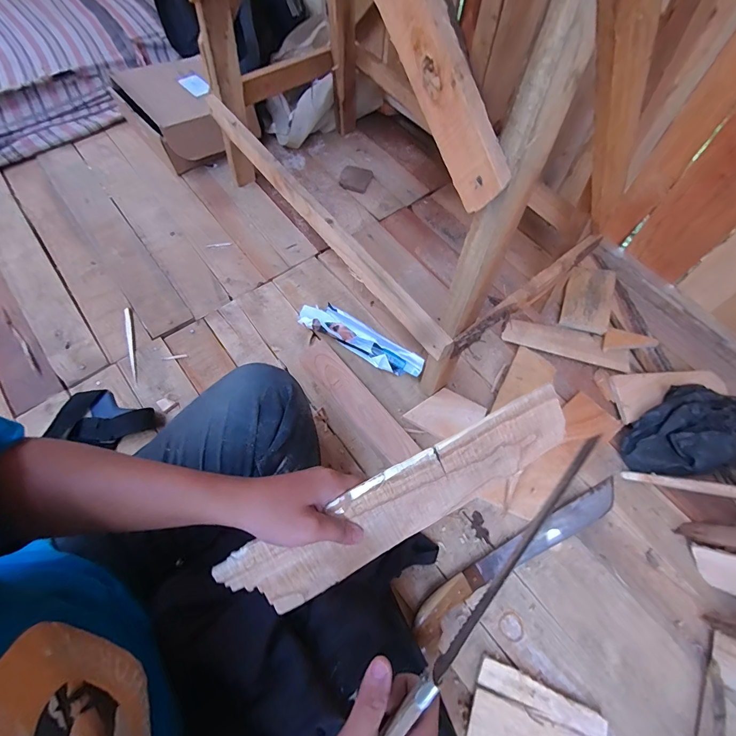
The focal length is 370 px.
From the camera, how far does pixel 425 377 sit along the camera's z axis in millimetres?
662

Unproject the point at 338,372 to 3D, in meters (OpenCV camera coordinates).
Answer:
(-0.056, 0.008, 0.689)

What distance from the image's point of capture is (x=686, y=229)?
0.757 m

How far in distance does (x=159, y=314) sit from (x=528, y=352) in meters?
0.774

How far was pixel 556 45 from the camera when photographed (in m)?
0.261

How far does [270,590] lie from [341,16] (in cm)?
102.2

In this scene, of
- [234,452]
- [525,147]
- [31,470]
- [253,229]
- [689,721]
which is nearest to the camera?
[31,470]

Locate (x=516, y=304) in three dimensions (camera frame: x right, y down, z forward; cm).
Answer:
(23.7, -10.1, 58.4)

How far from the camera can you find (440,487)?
0.356 m

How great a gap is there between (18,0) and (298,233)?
1.471m

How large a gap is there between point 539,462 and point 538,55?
58.4 centimetres

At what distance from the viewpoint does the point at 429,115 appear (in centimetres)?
35.7

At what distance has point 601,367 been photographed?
2.456 ft

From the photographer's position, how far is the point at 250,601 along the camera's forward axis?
38.9 cm

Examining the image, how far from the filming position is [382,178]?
970 millimetres

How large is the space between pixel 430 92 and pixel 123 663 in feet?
1.820

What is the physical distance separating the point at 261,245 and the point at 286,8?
2.582 feet

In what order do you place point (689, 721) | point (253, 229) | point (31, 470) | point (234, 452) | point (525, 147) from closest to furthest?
point (31, 470), point (525, 147), point (234, 452), point (689, 721), point (253, 229)

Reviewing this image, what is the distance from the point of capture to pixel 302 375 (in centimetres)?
70.9

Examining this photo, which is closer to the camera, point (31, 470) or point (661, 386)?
point (31, 470)

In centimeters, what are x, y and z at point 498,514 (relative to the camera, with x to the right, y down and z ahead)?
(22.2, 24.8, 62.2)

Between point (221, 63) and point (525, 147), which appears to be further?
point (221, 63)

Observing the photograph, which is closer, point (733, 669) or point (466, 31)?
point (733, 669)
